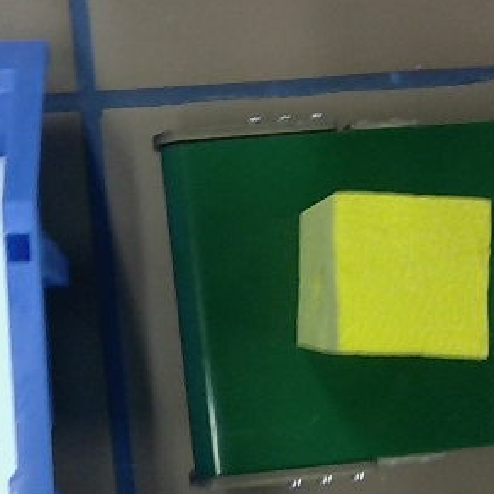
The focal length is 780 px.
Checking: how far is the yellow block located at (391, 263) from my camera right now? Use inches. roughly 12.0in
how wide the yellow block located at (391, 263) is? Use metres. roughly 0.075m
